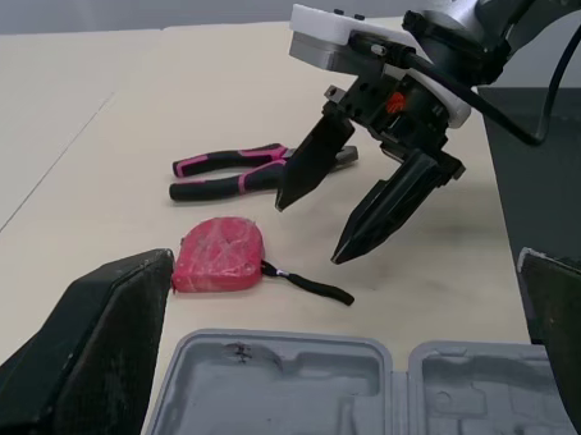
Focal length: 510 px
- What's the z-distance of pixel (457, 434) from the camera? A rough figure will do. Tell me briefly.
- Around 0.24 m.
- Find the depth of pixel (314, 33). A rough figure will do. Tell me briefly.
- 0.25 m, roughly.
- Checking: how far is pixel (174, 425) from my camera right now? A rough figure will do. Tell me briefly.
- The camera is 0.26 m from pixel (174, 425).
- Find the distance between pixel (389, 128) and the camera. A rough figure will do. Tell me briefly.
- 0.28 m.
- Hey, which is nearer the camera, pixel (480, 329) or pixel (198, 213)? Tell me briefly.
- Pixel (480, 329) sits closer.
